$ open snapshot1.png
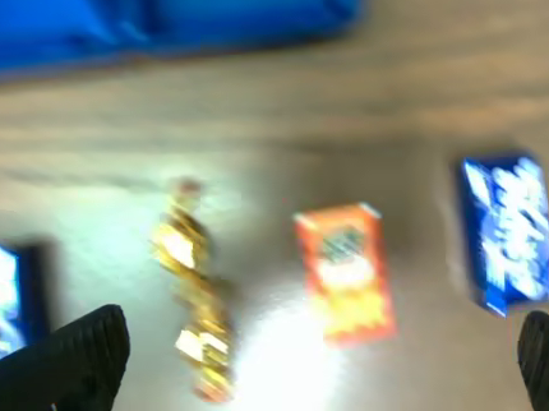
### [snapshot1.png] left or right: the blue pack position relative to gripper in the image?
right

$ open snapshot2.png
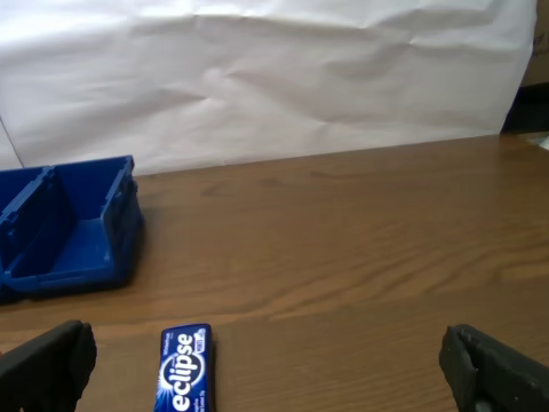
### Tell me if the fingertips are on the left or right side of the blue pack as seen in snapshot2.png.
right

